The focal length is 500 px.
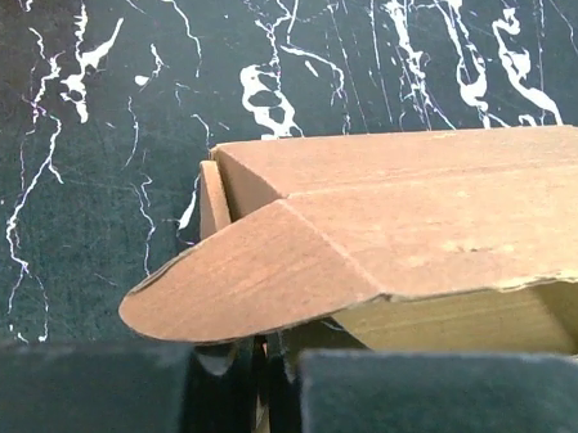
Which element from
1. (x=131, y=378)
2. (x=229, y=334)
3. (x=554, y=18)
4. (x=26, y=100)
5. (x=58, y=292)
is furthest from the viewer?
(x=554, y=18)

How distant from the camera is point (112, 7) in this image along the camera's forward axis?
25.2 cm

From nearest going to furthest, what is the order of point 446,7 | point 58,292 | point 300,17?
1. point 58,292
2. point 300,17
3. point 446,7

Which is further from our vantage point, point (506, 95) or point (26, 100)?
point (506, 95)

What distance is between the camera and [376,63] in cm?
28.5

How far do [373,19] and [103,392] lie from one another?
30.1cm

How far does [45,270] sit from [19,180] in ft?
0.138

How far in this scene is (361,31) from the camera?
291 millimetres

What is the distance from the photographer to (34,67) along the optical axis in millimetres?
229

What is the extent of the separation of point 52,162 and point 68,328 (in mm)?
73

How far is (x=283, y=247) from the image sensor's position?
0.315 ft

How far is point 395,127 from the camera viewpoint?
0.272 m

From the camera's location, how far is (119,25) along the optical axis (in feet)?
0.819

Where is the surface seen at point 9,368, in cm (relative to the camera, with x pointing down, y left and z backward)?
(1.0, 1.9, -3.3)

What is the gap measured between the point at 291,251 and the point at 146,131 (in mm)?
161

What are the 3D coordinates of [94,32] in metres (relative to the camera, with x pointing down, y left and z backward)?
(-0.092, 0.098, -0.244)

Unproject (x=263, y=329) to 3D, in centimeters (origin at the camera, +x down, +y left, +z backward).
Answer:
(1.8, 0.4, -8.1)

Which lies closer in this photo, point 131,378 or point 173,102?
point 131,378

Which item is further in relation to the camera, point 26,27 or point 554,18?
point 554,18

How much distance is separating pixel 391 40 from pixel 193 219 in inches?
6.44

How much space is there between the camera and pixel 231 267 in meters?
0.099

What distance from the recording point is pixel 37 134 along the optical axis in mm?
218

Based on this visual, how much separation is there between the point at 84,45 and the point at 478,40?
0.233m
